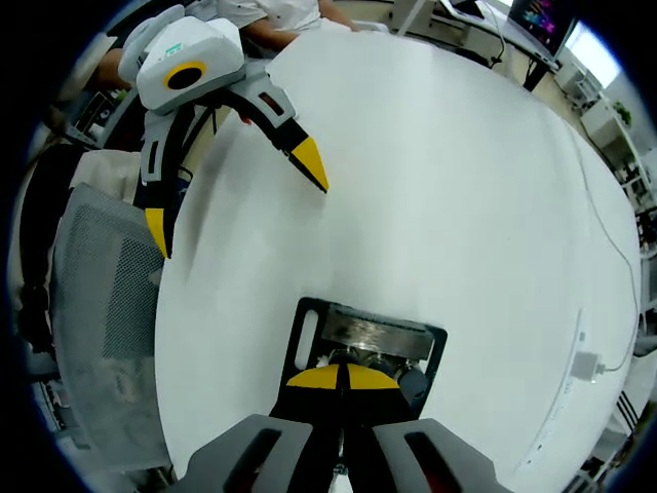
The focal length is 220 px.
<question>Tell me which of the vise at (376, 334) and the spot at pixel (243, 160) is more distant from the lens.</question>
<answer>spot at pixel (243, 160)</answer>
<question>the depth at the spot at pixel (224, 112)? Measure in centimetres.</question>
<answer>114.5</answer>
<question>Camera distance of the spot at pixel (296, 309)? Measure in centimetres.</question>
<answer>18.3</answer>
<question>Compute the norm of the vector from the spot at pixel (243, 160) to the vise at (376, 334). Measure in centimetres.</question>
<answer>22.5</answer>
